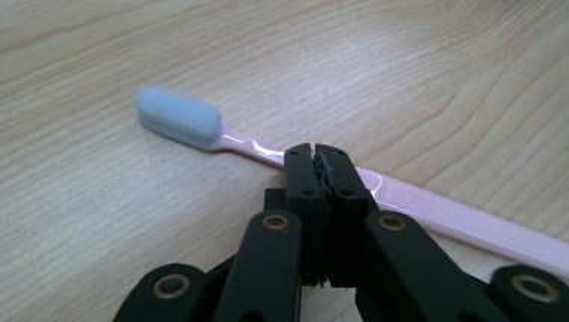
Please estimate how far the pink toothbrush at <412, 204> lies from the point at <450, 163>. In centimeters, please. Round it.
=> About 2 centimeters, straight-line.
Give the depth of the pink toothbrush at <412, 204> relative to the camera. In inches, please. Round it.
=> Looks like 5 inches.
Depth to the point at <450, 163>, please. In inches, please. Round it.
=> I'd estimate 5 inches.
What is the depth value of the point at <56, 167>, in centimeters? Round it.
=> It's about 10 centimeters away.
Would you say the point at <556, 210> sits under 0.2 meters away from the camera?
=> yes
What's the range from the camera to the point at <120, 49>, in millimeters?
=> Around 111 millimeters.
